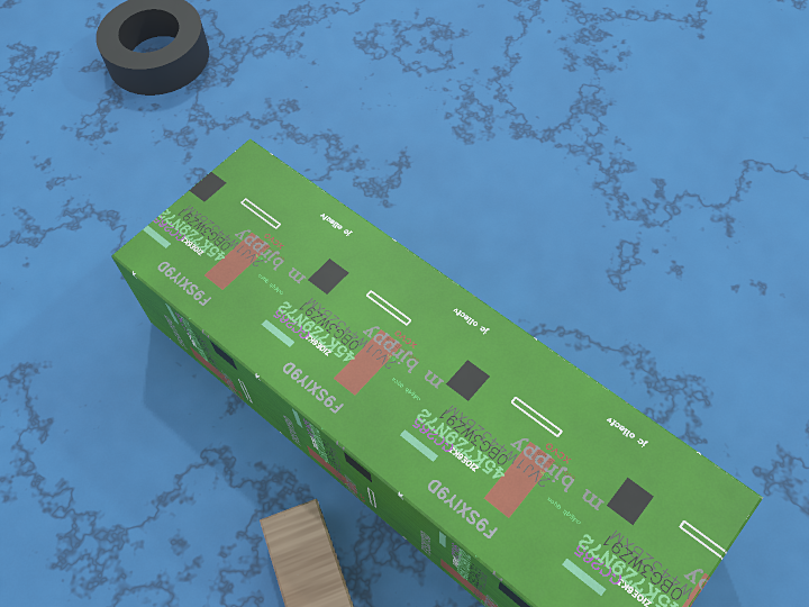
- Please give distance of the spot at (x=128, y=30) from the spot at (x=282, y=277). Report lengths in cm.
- 21.5 centimeters
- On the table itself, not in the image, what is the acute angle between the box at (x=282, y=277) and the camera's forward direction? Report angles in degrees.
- 46°
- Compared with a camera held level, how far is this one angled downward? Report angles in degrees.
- 60°
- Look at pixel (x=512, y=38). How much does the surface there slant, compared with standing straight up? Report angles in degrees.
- 90°
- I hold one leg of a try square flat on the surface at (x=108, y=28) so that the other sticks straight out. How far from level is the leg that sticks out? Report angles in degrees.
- 90°
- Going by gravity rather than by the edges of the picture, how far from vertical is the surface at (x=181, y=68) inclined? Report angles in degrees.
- 0°
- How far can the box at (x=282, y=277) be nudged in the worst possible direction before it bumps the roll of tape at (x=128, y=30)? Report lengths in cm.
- 10.0 centimeters
